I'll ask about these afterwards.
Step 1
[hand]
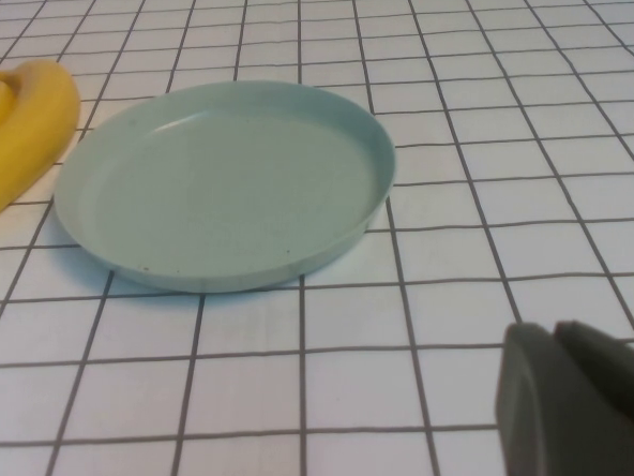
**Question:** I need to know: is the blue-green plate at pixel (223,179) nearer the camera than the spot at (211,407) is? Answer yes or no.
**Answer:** no

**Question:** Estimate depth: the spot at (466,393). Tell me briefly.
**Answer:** That's 0.276 m.

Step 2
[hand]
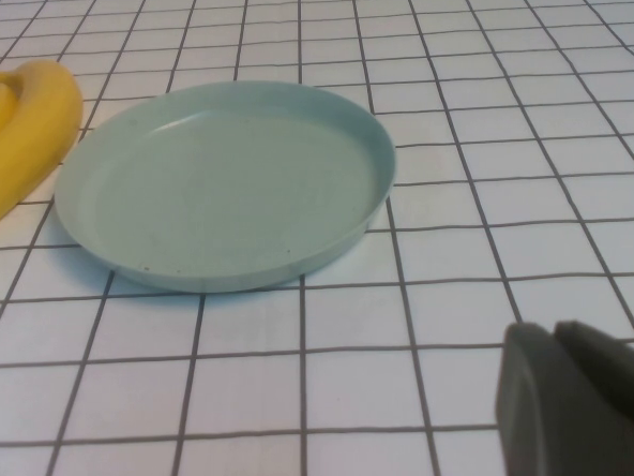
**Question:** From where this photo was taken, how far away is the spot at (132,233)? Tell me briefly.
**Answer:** The camera is 0.366 m from the spot at (132,233).

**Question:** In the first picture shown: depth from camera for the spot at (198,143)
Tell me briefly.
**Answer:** Estimated at 0.437 m.

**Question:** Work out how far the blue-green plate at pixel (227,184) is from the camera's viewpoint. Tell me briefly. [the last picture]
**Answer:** It's roughly 0.400 m from the lens.

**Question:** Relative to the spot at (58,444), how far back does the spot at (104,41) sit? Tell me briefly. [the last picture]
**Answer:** Around 0.333 m deeper.

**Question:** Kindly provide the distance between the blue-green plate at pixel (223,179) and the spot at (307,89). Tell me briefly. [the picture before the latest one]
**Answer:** Roughly 0.099 m.

